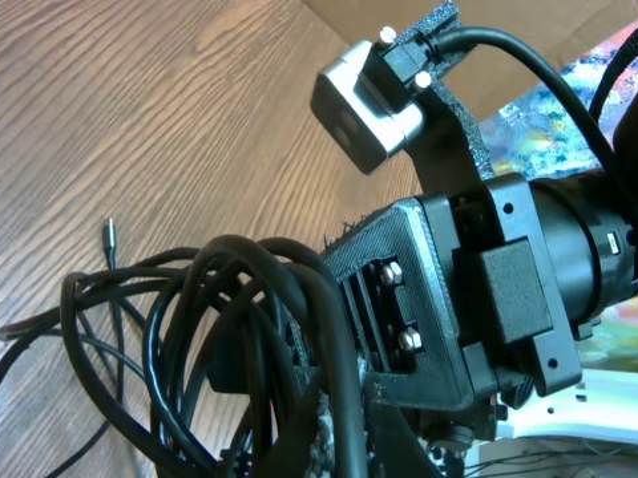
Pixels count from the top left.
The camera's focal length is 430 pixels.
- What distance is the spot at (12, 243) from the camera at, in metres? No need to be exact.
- About 0.36 metres.
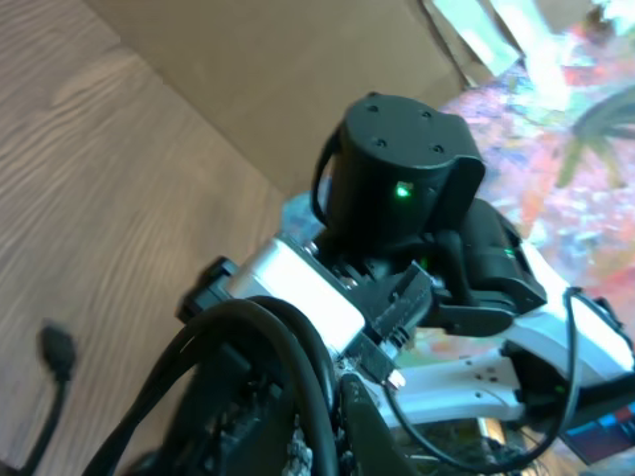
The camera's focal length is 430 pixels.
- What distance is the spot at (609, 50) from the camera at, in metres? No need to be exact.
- About 0.75 metres.
